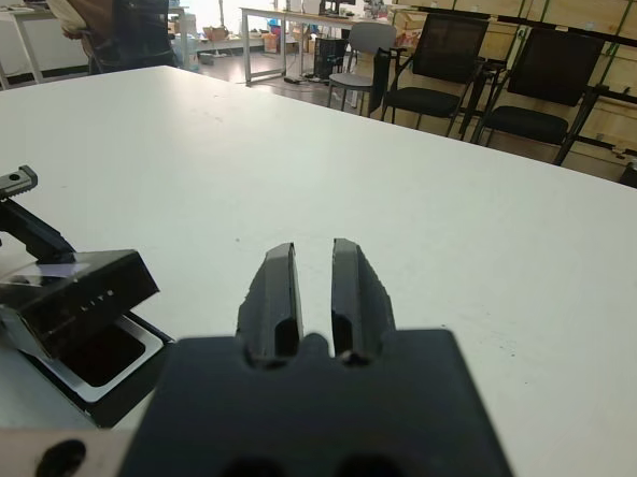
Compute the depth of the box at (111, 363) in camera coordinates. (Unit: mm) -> Around 156 millimetres.
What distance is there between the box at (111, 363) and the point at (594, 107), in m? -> My estimate is 2.74 metres.
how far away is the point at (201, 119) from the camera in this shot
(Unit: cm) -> Around 55 centimetres.
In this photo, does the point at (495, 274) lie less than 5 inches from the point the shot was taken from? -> No
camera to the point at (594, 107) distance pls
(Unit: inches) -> Somewhere near 79 inches.
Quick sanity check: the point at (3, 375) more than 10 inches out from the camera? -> No
